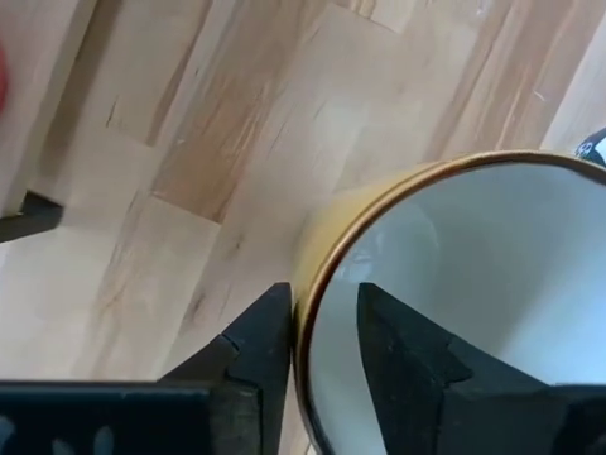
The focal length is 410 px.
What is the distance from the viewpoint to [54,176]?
7.54 inches

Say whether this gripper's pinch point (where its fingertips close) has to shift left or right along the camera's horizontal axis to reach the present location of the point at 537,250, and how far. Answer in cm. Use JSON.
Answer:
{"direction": "right", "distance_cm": 5.9}

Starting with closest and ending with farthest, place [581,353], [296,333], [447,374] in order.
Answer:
[447,374] < [296,333] < [581,353]

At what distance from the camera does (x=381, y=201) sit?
0.085m

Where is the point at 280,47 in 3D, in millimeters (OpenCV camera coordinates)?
(-11, -85, 194)

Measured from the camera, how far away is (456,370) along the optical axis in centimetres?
6.4

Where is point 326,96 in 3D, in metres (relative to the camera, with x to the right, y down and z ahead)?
(0.011, -0.063, 0.198)

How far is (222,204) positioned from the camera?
0.654 ft

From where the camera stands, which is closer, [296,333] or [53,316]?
[296,333]

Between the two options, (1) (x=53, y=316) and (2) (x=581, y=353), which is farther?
(1) (x=53, y=316)

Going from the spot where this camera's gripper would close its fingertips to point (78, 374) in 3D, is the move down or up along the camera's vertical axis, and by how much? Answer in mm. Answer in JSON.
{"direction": "down", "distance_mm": 55}

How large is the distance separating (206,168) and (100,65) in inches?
2.67

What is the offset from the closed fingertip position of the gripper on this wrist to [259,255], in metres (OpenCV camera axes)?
(-0.029, -0.006, 0.094)

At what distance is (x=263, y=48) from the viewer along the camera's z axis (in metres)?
0.193

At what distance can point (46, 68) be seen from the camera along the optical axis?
14.5 cm

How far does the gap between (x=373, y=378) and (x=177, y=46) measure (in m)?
0.170

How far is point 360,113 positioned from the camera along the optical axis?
0.200m

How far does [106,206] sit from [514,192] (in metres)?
0.174

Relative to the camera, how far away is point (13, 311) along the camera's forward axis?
0.645ft

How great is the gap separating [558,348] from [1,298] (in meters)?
0.235

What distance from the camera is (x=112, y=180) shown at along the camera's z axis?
0.194 m

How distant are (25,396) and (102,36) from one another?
19.7 cm

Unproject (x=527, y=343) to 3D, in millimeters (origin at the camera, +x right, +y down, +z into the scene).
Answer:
(68, 35, 125)

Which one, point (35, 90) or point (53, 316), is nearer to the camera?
point (35, 90)

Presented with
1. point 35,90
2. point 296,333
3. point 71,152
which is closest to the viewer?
point 296,333

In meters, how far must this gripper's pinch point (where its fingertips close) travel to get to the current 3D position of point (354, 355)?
0.019

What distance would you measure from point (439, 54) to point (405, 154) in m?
0.050
